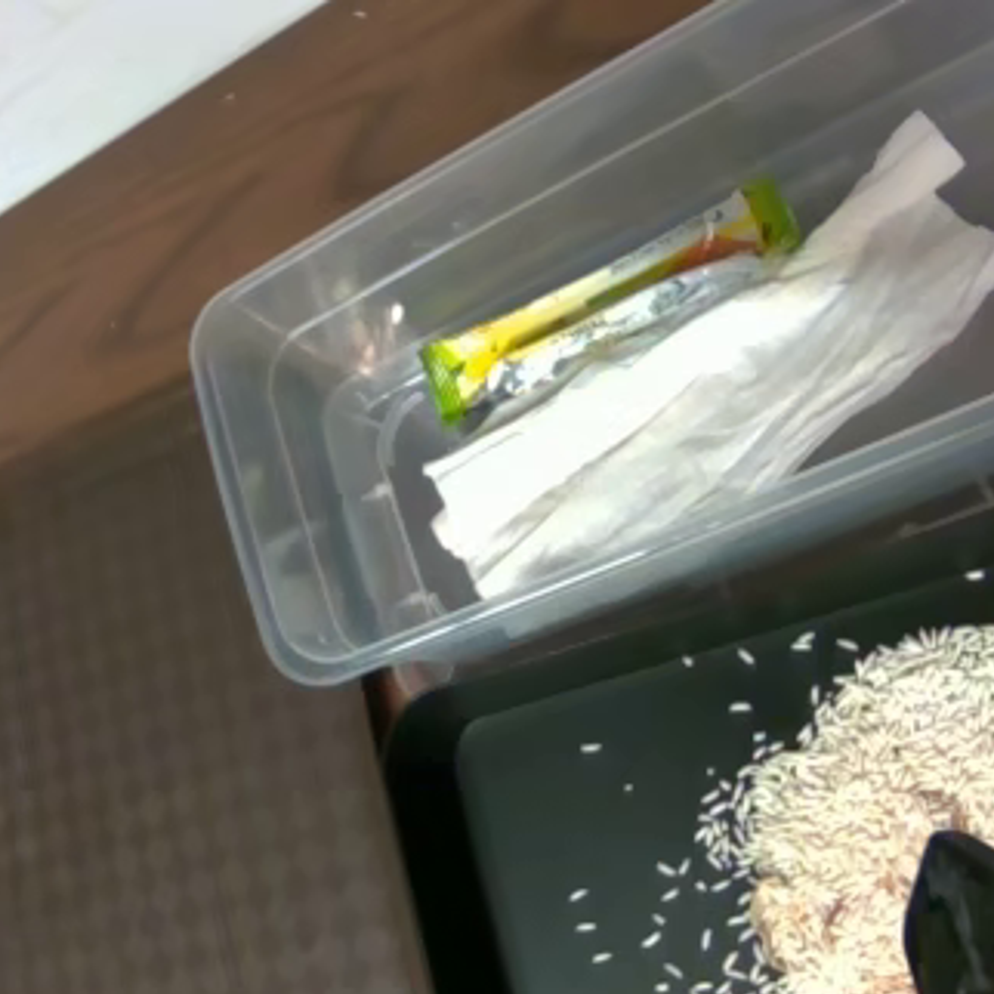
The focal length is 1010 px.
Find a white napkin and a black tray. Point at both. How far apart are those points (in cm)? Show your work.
White napkin: pixel (689, 421), depth ≈ 34.0 cm
Black tray: pixel (566, 831), depth ≈ 34.8 cm
Gap in the image plane ≈ 14.7 cm
Depth gap = 34.8 − 34.0 = 0.8 cm
Straight-line distance = √(gap in the image plane² + depth gap²) = √(14.7² + 0.8²) = 14.7 cm
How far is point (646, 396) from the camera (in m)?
0.34
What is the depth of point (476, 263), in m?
0.37
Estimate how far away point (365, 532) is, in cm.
38.2
